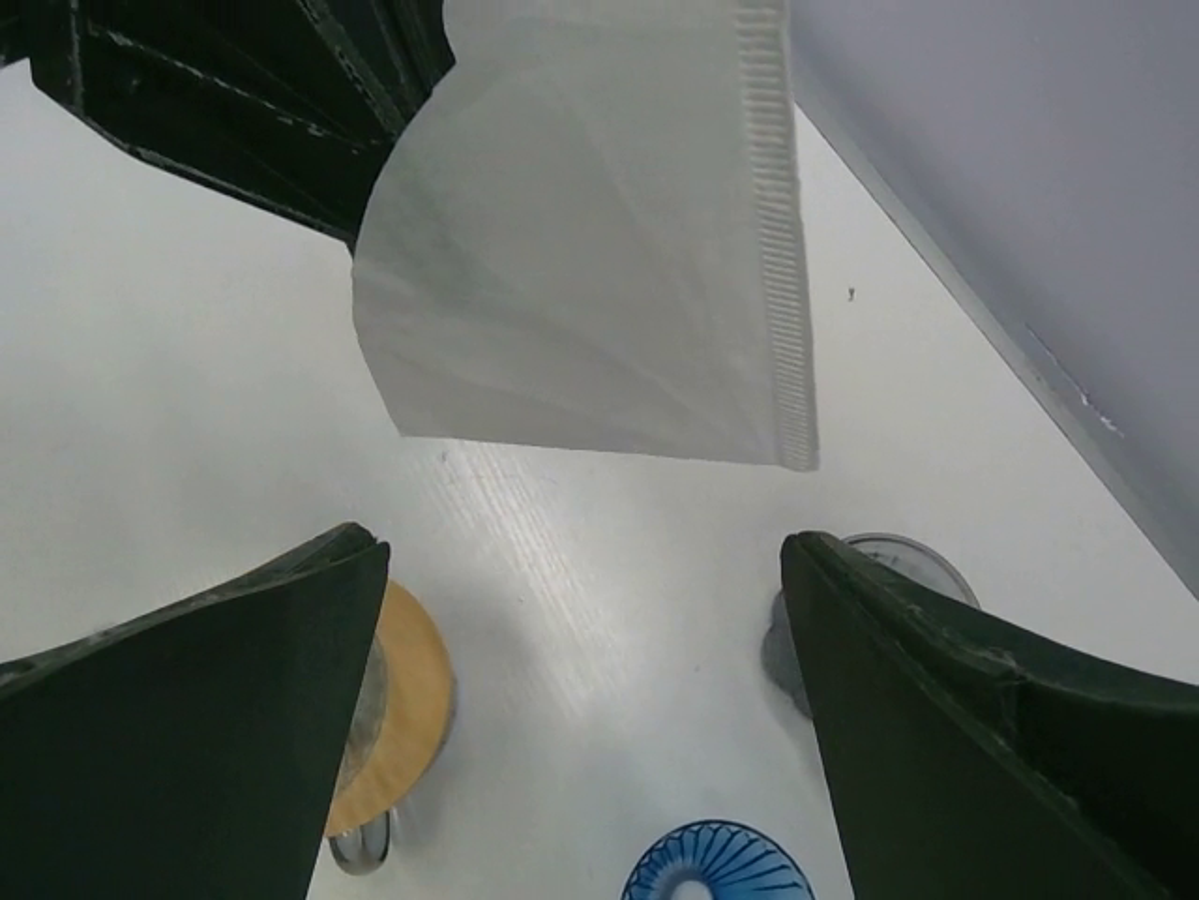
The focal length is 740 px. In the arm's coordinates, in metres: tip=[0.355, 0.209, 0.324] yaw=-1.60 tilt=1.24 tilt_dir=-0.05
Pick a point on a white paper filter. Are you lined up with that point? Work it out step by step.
White paper filter: at (581, 276)
Going straight down, the gripper lands at: (562, 663)
Gap right in the image ≈ -0.001 m
Gap up in the image ≈ 0.047 m
Image right, in the arm's axes = (cos(yaw), sin(yaw)) = (cos(-1.60), sin(-1.60)) = (-0.029, -1.000)
Image up, in the arm's axes = (-sin(yaw), cos(yaw)) = (1.000, -0.029)
Move = gap right × image right + gap up × image up = -0.001 × (-0.029, -1.000) + 0.047 × (1.000, -0.029) = (0.047, 0.000) m
New position = tip + move = (0.355, 0.209) + (0.047, 0.000) = (0.402, 0.209) m
Length of the move = √(0.047² + 0.000²) = 0.047 m
Lined up (within 0.02 m)? 0.047 ≥ 0.02, so no
